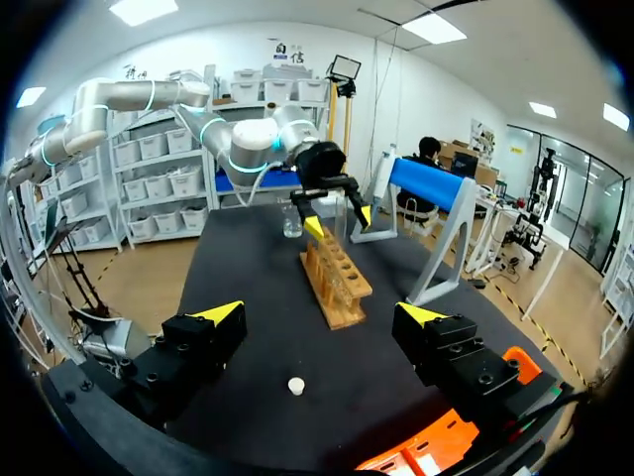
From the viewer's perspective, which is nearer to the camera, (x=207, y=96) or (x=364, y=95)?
(x=207, y=96)

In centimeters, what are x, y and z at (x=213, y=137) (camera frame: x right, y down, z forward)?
(-29.9, -26.2, 48.4)

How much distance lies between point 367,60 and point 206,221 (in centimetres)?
282.8

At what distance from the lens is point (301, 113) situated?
457mm

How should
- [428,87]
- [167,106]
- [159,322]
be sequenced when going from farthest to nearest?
[428,87] > [159,322] > [167,106]

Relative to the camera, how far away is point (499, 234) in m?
2.18

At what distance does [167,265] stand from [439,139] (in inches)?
165.66

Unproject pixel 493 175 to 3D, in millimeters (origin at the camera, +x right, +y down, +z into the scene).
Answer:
(2950, -966, 2569)

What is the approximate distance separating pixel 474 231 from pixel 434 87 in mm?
2428

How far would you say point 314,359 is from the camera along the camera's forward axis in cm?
29.0

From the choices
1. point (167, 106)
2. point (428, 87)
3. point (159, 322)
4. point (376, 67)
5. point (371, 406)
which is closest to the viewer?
point (371, 406)

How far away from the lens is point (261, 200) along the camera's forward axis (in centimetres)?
223.7

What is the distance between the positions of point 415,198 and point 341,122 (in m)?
1.35

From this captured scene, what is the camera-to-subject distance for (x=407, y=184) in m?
0.44

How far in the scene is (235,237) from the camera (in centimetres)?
62.8

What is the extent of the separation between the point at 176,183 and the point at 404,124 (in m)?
3.04

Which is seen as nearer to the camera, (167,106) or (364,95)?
(167,106)

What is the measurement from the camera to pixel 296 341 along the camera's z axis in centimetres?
32.1

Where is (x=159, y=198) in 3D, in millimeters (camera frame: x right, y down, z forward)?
(-1614, -328, 1621)

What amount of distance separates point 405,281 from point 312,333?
0.859ft

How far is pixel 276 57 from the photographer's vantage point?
5.817 ft

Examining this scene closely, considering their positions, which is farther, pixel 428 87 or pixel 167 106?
pixel 428 87

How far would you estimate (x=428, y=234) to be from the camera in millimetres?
2318
